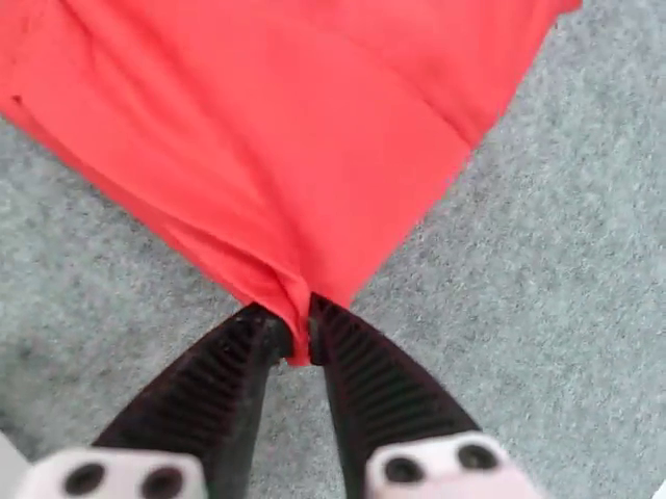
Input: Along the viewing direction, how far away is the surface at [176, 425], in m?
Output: Around 0.087 m
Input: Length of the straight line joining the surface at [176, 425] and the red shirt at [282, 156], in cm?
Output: Around 9.4 cm
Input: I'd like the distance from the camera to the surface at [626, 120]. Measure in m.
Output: Around 0.243 m
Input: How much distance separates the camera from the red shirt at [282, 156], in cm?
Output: Around 15.6 cm
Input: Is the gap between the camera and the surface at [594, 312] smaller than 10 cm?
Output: Nope
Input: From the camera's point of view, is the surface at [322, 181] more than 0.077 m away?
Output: Yep
